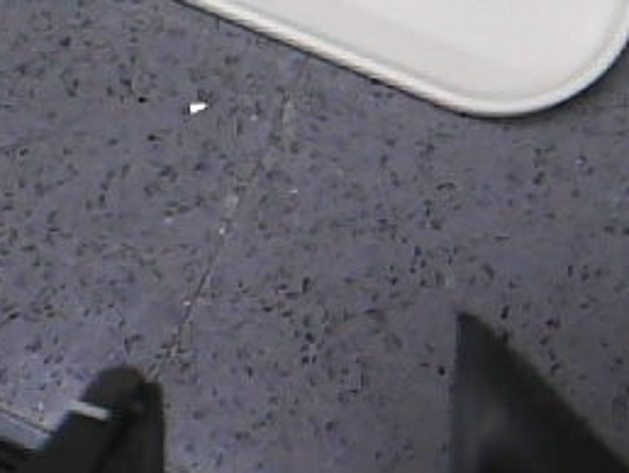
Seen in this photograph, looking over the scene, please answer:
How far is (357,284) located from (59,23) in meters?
0.103

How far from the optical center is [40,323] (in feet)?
0.955

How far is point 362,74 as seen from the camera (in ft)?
0.984

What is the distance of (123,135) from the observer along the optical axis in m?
0.300

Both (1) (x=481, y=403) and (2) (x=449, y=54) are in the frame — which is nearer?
(1) (x=481, y=403)

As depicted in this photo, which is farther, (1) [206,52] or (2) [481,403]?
(1) [206,52]

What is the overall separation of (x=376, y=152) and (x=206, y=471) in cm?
8.6

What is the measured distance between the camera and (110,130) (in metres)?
0.300

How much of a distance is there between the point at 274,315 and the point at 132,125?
6.0cm

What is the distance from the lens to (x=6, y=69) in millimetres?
305

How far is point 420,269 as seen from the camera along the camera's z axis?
0.949ft

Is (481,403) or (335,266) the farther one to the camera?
(335,266)

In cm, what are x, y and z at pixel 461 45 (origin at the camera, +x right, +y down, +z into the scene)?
(3.7, -4.8, 29.8)

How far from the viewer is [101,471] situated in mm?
92

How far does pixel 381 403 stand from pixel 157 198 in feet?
0.241

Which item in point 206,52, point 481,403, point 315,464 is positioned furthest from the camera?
point 206,52

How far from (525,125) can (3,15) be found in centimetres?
13.7

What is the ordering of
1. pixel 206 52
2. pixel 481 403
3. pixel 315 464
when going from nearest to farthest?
pixel 481 403
pixel 315 464
pixel 206 52

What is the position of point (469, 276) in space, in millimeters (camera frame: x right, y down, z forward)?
(37, 9, 288)

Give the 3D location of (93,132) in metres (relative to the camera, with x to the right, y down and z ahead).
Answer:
(-0.056, -0.026, 0.300)

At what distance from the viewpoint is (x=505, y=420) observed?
0.099 meters

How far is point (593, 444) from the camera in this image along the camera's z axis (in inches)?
3.71

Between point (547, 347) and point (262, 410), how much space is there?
6.8 cm
